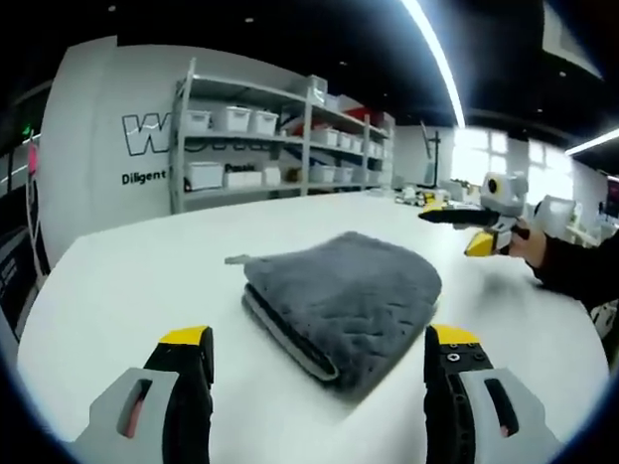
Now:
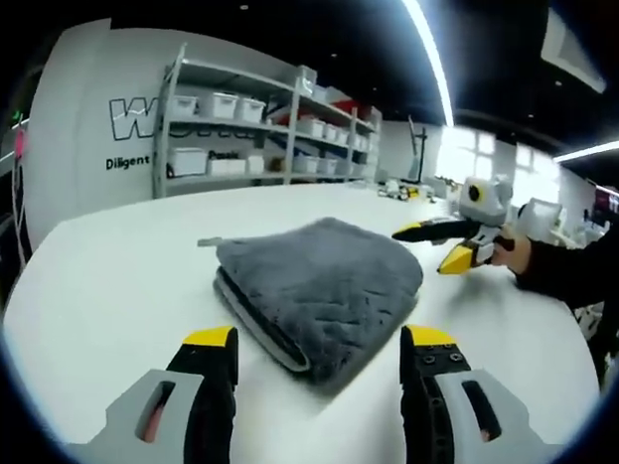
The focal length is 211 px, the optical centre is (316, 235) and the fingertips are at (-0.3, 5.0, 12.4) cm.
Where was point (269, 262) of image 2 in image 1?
[297, 279]
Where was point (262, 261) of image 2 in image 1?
[290, 279]
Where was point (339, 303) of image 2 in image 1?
[364, 317]
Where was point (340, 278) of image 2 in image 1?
[364, 292]
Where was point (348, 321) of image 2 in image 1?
[373, 333]
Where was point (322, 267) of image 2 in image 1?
[346, 282]
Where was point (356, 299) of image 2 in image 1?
[379, 312]
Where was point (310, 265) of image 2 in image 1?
[335, 281]
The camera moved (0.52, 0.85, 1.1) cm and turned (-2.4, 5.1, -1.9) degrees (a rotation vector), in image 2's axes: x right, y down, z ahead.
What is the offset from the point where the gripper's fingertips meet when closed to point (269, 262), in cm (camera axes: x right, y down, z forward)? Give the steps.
Same point in image 1: (297, 279)
Lens distortion: small
Without the rotation = (297, 279) rotated by (2.4, -5.1, 1.9) degrees = (277, 269)
Disparity in x = 277 - 269 = 8 px, too small to triangulate
Depth by eye ≈ 18.6 cm
Right of the camera = (x - centre x) · depth / focal length = (269 - 316) · 18.6 / 211 = -4.1 cm
Down from the camera = (y - centre y) · depth / focal length = (262 - 235) · 18.6 / 211 = 2.4 cm
Offset = (right, down, depth) - fingertips = (-4.1, 2.4, 18.6) - (-0.3, 5.0, 12.4) = (-3.8, -2.6, 6.2) cm
Between the fingers? no
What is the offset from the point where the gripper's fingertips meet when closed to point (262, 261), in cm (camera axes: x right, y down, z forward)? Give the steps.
Same point in image 1: (290, 279)
Lens distortion: small
Without the rotation = (290, 279) rotated by (2.4, -5.1, 1.9) degrees = (270, 269)
Disparity in x = 270 - 262 = 8 px, too small to triangulate
Depth by eye ≈ 18.8 cm
Right of the camera = (x - centre x) · depth / focal length = (262 - 316) · 18.8 / 211 = -4.8 cm
Down from the camera = (y - centre y) · depth / focal length = (261 - 235) · 18.8 / 211 = 2.3 cm
Offset = (right, down, depth) - fingertips = (-4.8, 2.3, 18.8) - (-0.3, 5.0, 12.4) = (-4.5, -2.7, 6.4) cm
Between the fingers? no
